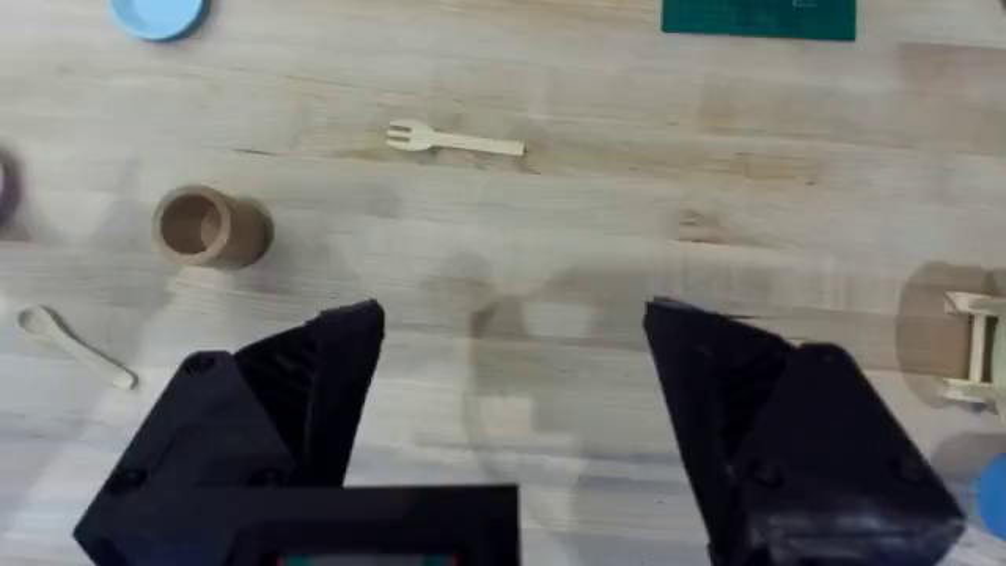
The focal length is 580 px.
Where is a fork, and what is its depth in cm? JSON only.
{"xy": [456, 142], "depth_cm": 47.1}
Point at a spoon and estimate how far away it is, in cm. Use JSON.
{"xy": [71, 346], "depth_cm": 46.2}
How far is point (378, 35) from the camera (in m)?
0.48
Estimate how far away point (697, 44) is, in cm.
48.5
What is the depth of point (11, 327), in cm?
46.4
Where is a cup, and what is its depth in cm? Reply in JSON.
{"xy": [211, 225], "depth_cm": 44.3}
